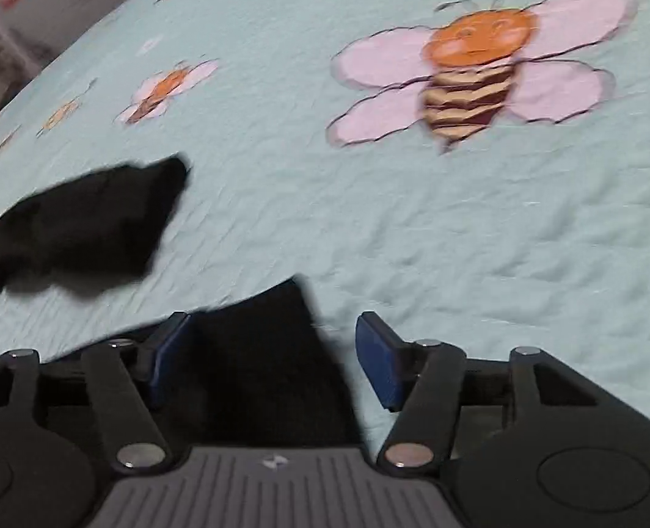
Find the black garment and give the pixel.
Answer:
[264,365]

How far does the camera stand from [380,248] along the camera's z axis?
17.7 centimetres

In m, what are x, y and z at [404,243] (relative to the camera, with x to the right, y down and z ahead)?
(0.031, -0.008, 0.173)

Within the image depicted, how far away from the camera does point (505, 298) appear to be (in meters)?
0.140

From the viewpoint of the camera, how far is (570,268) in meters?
0.134

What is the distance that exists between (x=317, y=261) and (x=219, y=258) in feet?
0.188

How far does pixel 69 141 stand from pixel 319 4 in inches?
14.06

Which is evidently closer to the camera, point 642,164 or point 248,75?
point 642,164

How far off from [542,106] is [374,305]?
11.2 cm

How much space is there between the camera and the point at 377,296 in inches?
6.50

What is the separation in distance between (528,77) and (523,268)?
0.102 meters

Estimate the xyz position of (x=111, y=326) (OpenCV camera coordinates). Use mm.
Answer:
(-115, 36, 228)

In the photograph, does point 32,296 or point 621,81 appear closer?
point 621,81

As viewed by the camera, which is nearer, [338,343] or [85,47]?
[338,343]

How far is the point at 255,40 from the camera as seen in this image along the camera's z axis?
0.371 m

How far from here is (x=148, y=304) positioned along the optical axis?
225mm

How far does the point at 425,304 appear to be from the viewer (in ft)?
0.505

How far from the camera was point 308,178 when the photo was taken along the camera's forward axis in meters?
0.222
